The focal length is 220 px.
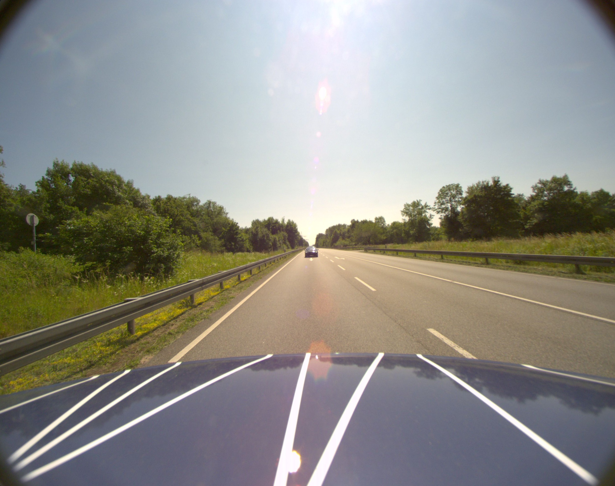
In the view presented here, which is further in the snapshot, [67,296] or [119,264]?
[119,264]

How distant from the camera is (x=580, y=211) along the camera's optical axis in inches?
1587

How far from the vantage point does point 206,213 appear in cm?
4951

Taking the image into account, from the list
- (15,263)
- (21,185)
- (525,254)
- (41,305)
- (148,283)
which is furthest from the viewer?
(21,185)

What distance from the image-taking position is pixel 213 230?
4880cm

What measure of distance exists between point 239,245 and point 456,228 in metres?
37.6

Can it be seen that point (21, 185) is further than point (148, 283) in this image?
Yes

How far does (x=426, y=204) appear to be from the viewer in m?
62.0

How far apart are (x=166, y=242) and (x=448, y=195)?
44484 mm

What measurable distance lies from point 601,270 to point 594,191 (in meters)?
50.3

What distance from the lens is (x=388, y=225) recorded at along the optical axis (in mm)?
70317

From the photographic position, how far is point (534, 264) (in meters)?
11.2

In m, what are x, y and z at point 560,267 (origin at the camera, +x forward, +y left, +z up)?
(10.05, -11.72, -1.03)

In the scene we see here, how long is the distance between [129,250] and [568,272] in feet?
55.0

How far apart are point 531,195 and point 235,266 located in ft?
216

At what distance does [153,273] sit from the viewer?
818 cm

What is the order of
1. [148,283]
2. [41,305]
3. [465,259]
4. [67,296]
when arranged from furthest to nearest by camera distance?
[465,259]
[148,283]
[67,296]
[41,305]

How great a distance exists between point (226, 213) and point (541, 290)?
188 ft

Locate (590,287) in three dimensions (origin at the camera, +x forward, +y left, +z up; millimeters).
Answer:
(6752, -8808, -1318)

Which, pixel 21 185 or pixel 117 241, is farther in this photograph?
pixel 21 185

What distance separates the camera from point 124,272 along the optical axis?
8203 millimetres

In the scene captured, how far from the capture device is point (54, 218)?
746 inches

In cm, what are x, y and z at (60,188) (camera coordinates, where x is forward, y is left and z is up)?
(2058, 2363, 539)
